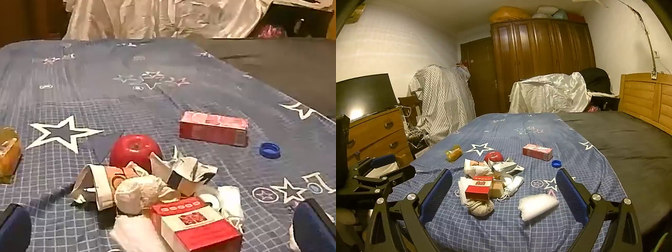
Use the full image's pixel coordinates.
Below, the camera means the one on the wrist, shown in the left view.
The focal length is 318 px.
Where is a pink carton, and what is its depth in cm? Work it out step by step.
Pixel: (215, 128)
Edges: (178, 123), (248, 134)
Size in the image = √((248 − 178)² + (134 − 123)²) = 71 px
Real size ≈ 12.8 cm
Depth = focal length × real size ÷ size in the image = 318 × 12.8 ÷ 71 = 57.3 cm
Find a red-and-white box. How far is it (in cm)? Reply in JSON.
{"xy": [197, 233], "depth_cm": 28.6}
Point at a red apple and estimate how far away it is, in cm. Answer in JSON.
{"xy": [136, 151], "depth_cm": 43.4}
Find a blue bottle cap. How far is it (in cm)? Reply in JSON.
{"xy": [270, 150], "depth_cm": 52.8}
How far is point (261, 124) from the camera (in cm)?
64.6
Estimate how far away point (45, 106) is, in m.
0.667
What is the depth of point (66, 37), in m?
1.547
